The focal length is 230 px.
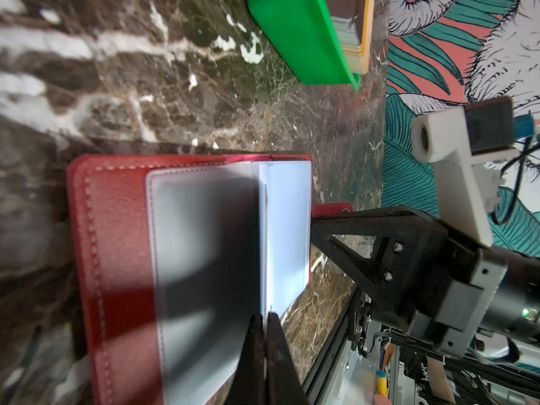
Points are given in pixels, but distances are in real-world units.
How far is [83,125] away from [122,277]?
0.042m

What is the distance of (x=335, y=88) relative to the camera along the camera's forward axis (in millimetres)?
244

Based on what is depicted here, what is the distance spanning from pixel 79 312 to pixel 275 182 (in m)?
0.098

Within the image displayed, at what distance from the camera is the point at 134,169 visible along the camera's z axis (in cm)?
6.5

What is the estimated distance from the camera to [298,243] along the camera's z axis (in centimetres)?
16.7

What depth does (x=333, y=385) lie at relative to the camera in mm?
286

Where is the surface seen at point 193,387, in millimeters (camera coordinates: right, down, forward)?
(-31, 71, 94)

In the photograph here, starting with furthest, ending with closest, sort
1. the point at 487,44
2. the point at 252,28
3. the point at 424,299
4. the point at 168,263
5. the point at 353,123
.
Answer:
1. the point at 487,44
2. the point at 353,123
3. the point at 424,299
4. the point at 252,28
5. the point at 168,263

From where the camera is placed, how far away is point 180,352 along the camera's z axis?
8.6 centimetres

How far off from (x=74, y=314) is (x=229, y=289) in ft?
0.184

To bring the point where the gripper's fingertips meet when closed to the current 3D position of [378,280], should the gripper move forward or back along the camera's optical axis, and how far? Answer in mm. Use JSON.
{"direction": "forward", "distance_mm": 78}

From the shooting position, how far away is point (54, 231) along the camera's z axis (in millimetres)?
60

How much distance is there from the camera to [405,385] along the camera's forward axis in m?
1.076

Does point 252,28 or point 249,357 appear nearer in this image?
point 249,357

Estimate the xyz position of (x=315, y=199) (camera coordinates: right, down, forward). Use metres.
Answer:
(0.042, -0.003, 0.216)

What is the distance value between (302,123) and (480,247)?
0.138 metres

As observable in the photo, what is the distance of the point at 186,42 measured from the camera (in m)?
0.089

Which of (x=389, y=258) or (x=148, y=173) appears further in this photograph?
(x=389, y=258)

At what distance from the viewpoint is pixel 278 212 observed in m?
0.138

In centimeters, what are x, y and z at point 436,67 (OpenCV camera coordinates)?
(41.5, -31.5, 56.8)

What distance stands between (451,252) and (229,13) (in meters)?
0.185

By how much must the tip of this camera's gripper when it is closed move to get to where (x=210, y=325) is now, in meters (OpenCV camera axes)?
(-0.022, 0.001, 0.003)

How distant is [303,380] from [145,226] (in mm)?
223

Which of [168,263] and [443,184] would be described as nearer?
[168,263]

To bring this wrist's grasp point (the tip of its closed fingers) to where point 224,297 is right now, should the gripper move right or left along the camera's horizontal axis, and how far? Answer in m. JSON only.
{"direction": "left", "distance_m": 0.017}

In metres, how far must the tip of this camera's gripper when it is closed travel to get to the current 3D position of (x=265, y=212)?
0.052

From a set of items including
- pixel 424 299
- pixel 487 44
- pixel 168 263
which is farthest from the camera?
pixel 487 44
